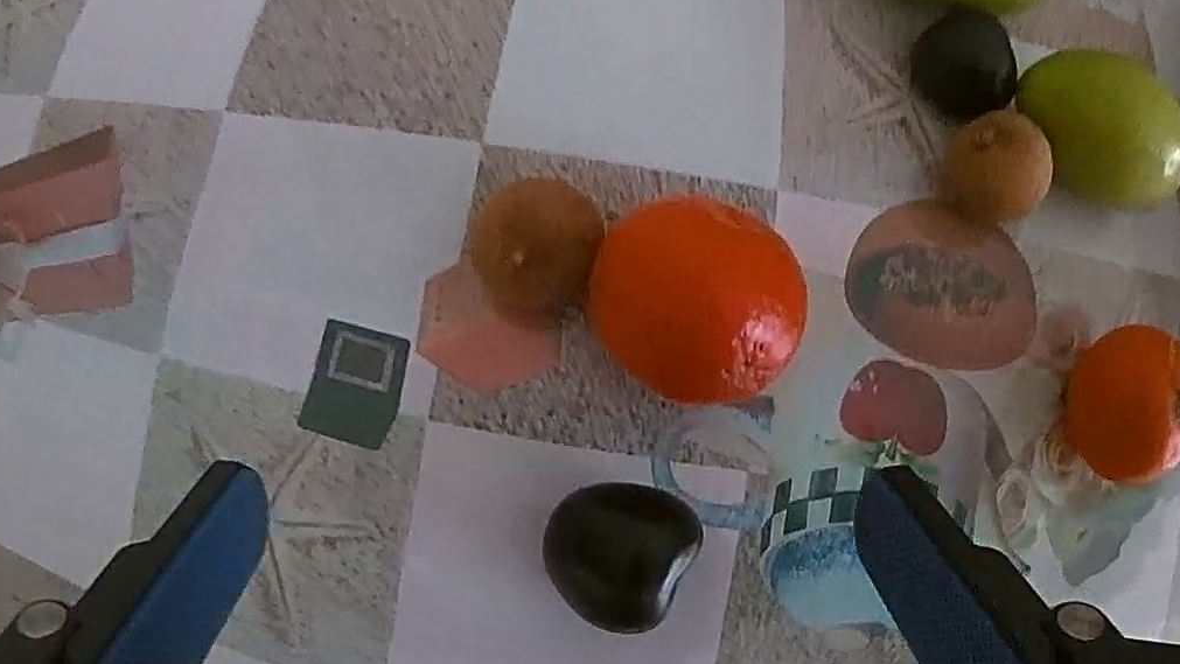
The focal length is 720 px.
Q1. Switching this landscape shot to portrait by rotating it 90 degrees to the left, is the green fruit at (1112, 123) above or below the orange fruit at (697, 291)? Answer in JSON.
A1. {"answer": "above"}

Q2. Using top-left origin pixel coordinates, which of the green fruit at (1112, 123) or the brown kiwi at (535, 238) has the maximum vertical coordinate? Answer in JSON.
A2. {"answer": "the brown kiwi"}

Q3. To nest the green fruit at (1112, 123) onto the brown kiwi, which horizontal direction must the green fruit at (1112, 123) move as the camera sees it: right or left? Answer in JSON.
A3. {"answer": "left"}

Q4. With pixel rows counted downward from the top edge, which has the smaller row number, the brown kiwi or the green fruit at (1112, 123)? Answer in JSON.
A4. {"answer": "the green fruit"}

